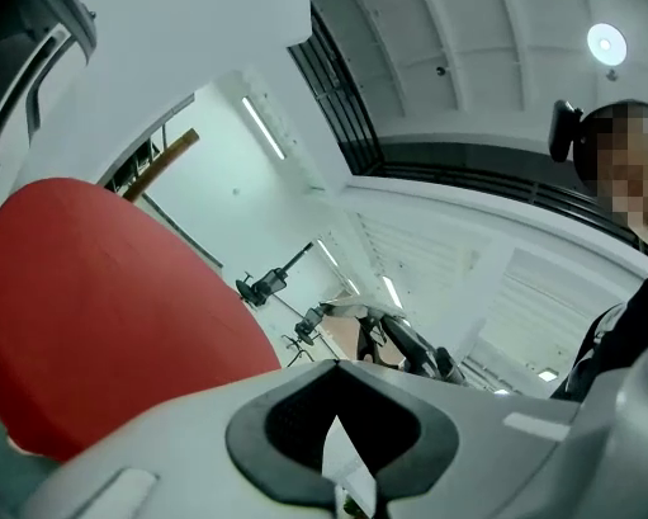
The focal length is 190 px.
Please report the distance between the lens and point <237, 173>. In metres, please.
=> 3.267 metres
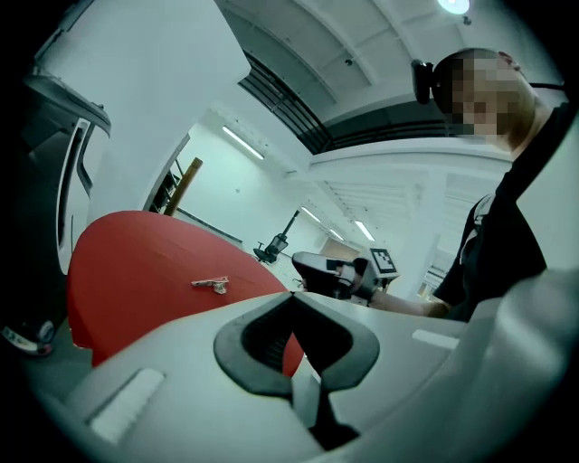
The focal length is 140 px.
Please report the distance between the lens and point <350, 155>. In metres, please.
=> 2.043 metres
